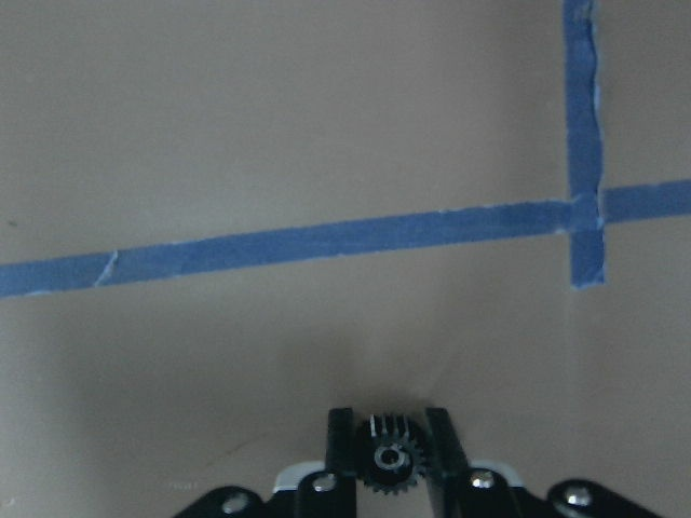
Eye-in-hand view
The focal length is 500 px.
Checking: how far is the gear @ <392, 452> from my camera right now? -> 14.1 cm
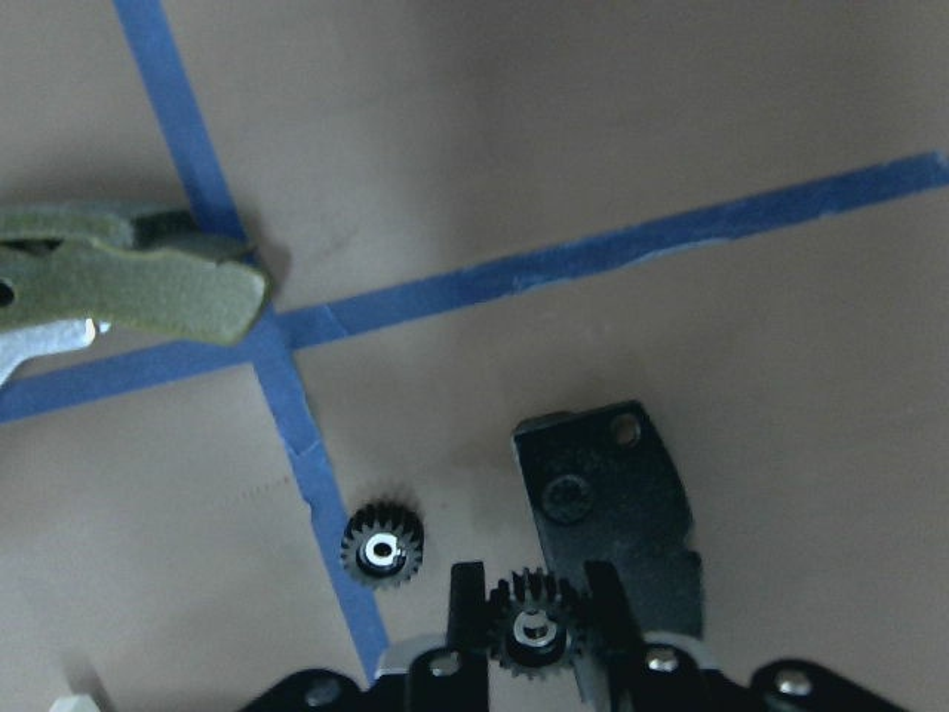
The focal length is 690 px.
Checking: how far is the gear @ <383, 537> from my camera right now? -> 18.1 cm
